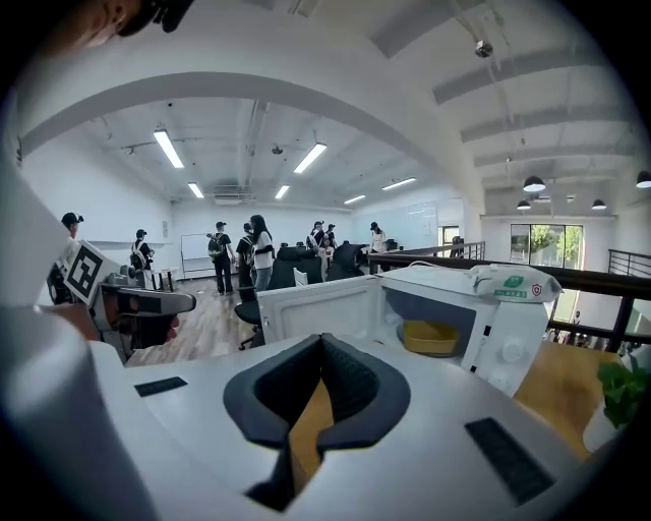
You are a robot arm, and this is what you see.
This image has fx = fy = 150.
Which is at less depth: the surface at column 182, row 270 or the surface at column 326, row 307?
surface at column 326, row 307
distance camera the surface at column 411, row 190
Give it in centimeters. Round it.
445
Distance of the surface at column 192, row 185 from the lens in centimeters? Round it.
318
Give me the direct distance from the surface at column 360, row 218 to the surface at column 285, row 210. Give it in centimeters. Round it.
296
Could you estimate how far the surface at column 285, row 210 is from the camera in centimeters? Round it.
546
